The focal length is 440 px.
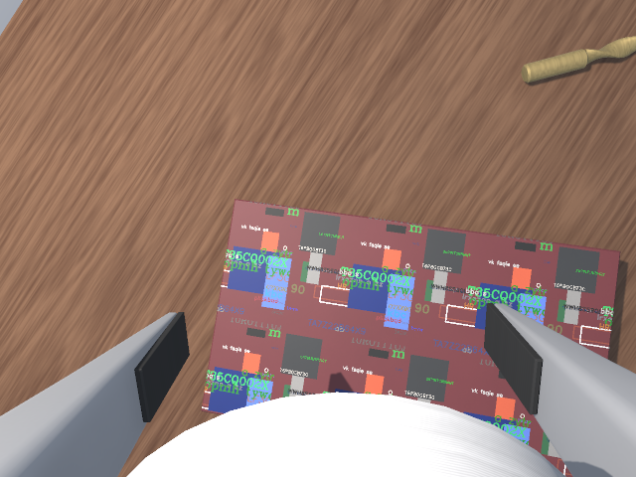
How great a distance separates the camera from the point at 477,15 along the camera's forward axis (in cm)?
28.2

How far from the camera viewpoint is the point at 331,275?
0.26m

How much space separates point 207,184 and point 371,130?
11.4 centimetres

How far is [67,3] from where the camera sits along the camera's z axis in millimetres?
313

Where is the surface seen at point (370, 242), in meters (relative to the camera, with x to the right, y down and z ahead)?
(0.031, 0.003, 0.256)

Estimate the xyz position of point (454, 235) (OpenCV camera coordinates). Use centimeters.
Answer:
(7.9, -0.2, 25.2)

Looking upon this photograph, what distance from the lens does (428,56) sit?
0.28m

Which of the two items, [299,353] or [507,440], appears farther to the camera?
[299,353]

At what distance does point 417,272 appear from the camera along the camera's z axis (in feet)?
0.83

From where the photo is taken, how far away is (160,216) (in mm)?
295

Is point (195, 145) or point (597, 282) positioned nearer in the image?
point (597, 282)

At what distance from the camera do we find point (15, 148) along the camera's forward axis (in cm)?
30.9

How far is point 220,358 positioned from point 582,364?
204 millimetres

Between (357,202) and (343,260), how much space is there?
0.149ft

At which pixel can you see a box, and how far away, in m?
(392, 311), 0.252 m

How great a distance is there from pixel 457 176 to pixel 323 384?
152 millimetres

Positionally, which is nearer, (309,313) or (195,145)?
(309,313)

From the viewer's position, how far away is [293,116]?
0.29 m
